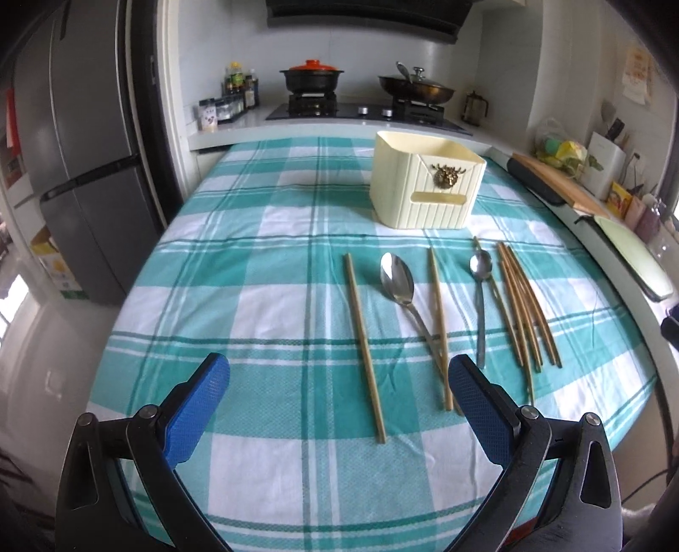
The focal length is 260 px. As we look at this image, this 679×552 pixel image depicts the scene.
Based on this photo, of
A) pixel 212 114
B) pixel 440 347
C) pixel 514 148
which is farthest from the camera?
pixel 514 148

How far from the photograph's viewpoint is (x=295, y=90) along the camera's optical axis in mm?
798

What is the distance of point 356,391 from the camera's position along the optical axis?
0.217m

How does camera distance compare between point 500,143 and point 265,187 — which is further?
point 500,143

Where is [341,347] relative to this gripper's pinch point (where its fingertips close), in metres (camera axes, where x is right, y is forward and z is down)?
(0.005, 0.118, 0.029)

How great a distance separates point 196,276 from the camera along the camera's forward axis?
30.7 centimetres

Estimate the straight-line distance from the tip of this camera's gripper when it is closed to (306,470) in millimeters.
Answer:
119

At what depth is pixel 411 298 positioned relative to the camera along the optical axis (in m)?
0.292

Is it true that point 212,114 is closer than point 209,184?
No

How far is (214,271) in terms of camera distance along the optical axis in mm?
315

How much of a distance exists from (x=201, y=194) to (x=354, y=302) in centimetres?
40.4

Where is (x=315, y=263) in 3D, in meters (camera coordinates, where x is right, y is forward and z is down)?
(-0.027, 0.330, -0.022)

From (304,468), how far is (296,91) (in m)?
1.087

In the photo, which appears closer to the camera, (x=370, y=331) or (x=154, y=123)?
(x=370, y=331)

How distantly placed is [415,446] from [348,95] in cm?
137.5

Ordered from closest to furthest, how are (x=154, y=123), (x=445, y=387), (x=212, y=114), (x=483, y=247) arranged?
(x=445, y=387), (x=483, y=247), (x=154, y=123), (x=212, y=114)

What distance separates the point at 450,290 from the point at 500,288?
0.082m

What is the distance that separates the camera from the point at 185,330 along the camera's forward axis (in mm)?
250

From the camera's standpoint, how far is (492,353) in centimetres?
24.4

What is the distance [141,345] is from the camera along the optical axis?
0.750 ft

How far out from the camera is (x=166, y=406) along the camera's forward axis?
0.068 m

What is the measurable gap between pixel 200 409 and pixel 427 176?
36.3cm

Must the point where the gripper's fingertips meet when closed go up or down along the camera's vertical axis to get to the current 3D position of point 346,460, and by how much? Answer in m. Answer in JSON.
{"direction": "down", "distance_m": 0.107}

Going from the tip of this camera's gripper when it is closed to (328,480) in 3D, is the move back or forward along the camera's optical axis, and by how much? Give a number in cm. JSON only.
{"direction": "forward", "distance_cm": 2.8}

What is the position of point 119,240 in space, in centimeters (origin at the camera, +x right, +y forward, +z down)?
(-92.1, 81.3, -17.0)

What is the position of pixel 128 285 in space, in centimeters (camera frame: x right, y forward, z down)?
(-103.1, 99.2, 2.4)
